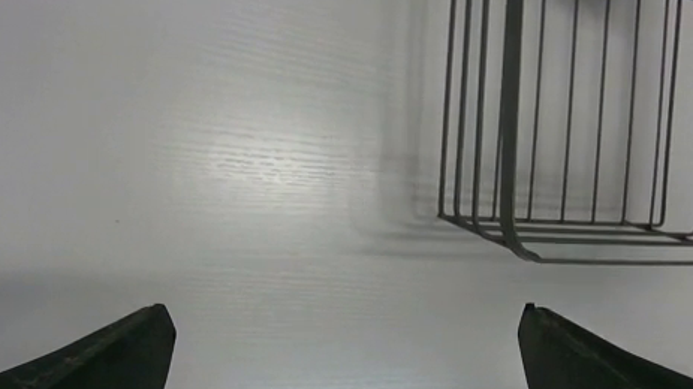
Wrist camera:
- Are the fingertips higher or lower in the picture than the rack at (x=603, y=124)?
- Lower.
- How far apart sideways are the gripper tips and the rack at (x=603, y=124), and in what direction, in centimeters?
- Right 18.7 cm.
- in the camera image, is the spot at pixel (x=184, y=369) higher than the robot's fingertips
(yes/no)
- No.
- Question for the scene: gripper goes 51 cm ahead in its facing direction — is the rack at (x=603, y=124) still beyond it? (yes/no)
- No.
